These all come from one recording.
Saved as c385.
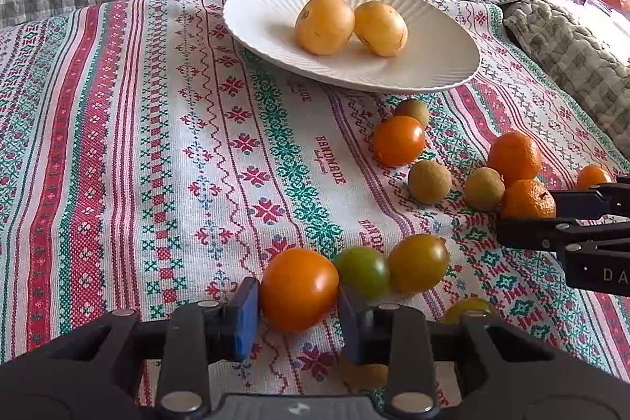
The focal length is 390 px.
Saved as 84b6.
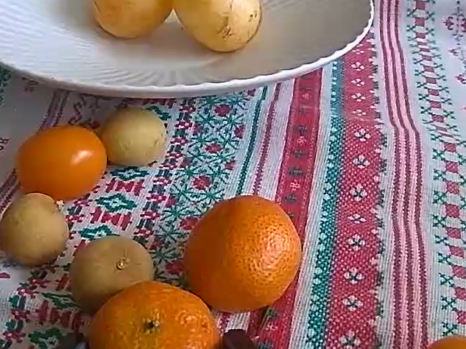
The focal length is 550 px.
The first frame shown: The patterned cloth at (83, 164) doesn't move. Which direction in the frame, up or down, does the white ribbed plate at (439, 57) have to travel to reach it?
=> Down
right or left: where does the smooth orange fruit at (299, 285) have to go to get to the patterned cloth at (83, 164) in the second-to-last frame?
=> Left
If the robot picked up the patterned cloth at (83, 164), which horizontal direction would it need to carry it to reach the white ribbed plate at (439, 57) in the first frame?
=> Right
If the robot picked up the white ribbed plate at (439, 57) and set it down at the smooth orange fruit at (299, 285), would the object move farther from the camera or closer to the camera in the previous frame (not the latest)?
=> Closer
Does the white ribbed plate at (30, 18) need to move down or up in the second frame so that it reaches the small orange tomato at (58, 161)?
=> Down
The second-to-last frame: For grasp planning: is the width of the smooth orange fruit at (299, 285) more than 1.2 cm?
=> Yes
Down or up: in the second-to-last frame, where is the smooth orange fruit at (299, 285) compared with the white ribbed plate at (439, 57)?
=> Down
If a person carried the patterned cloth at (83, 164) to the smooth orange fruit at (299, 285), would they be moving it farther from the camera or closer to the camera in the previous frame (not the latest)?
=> Closer
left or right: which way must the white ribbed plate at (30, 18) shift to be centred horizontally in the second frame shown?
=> Right
